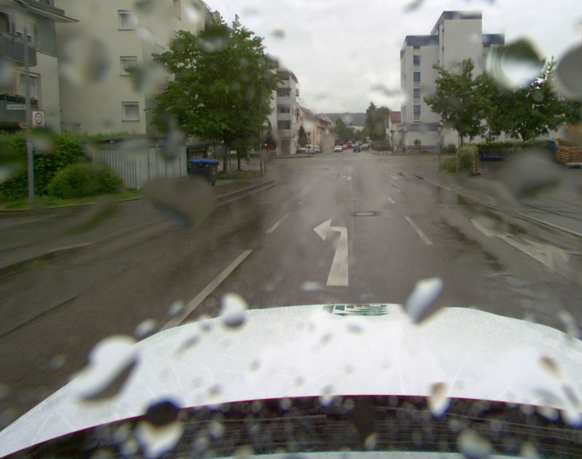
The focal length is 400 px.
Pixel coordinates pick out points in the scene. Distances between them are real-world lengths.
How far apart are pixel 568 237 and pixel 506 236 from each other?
1.14 m

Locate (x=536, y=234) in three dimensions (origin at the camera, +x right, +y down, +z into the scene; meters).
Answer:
(4.66, 0.14, 7.11)

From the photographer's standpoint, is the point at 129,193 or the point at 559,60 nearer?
the point at 129,193

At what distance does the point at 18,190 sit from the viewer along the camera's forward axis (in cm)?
1594

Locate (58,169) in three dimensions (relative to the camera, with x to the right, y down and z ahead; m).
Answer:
(-8.30, -2.29, 15.76)

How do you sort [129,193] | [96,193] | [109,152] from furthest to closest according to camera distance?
[109,152] > [129,193] > [96,193]

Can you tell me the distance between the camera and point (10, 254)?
22.7 ft

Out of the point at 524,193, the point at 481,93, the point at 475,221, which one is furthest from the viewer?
the point at 481,93

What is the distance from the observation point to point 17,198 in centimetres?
1580

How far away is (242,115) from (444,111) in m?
15.9

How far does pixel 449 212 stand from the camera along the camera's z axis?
395 inches

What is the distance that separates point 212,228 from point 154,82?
64.1 ft

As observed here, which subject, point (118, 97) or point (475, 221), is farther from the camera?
point (118, 97)

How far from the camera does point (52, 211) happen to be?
13775 mm

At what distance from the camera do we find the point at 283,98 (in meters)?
65.3

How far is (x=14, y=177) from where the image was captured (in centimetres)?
1583

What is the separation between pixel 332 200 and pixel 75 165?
8.85 meters

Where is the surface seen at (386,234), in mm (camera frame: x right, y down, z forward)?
(1799, 89, 7375)

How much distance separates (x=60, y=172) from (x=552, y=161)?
92.9ft

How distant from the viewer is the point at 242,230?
837cm

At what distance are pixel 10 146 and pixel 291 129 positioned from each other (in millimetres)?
53807

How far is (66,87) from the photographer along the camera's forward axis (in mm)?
24936

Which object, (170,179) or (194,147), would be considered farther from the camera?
(194,147)
